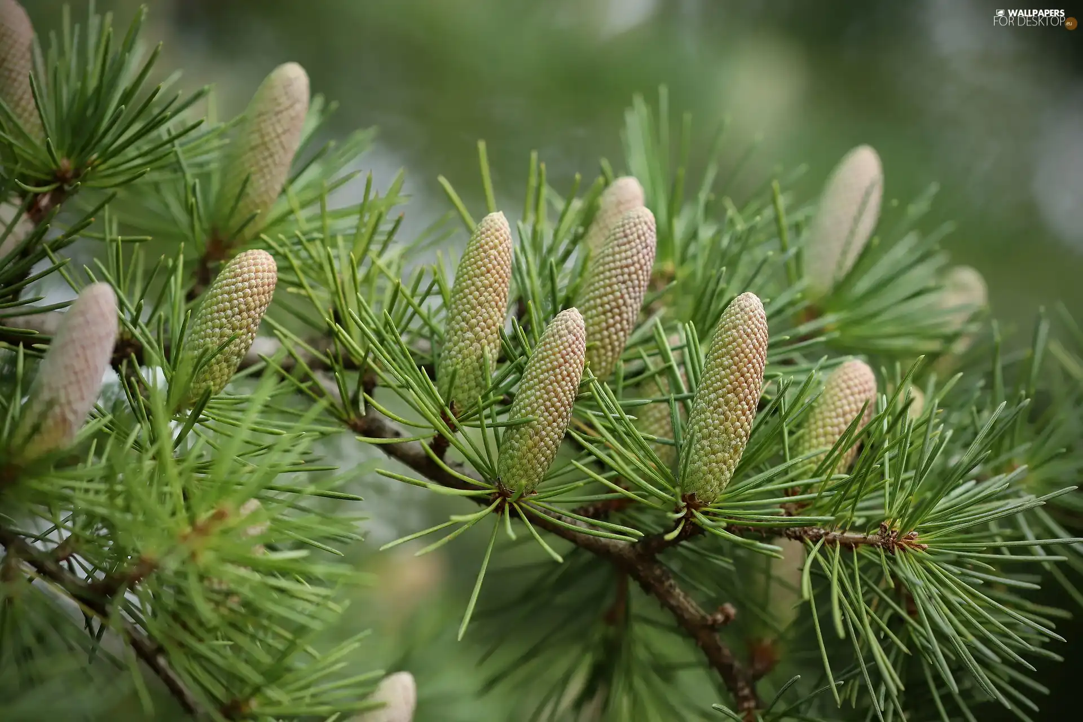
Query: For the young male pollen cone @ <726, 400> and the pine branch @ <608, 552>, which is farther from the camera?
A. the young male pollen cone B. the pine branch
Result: B.
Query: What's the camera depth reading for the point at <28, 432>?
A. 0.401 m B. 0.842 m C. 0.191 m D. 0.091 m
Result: C.
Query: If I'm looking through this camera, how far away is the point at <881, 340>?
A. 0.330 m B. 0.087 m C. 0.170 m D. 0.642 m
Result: A.
